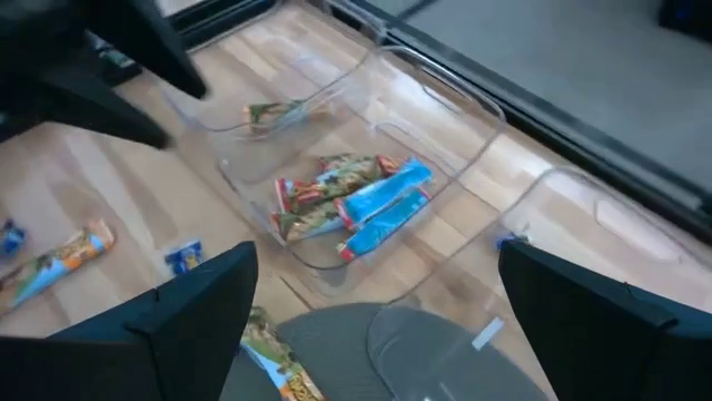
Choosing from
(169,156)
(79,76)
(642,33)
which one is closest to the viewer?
(79,76)

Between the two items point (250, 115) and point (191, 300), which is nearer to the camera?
point (191, 300)

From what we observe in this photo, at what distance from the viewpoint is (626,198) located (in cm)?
43.9

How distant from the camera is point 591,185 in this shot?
1.476 ft

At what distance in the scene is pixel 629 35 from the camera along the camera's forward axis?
2026 millimetres

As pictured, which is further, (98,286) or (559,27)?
(559,27)

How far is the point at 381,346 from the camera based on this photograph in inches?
13.62

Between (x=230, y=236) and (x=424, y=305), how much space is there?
0.737 feet

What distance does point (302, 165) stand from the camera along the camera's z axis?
0.463 m

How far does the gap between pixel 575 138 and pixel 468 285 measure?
261 millimetres

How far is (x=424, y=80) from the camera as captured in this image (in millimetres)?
549

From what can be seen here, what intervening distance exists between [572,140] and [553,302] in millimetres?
470

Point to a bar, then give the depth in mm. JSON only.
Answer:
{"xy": [273, 111], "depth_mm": 494}

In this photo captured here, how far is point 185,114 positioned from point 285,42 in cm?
20.4

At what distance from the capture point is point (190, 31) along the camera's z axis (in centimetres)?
58.6

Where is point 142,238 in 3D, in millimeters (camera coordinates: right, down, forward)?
(-239, 44, 407)

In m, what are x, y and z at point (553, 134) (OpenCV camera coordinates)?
(0.266, -0.088, 0.481)

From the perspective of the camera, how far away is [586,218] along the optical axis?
425 mm
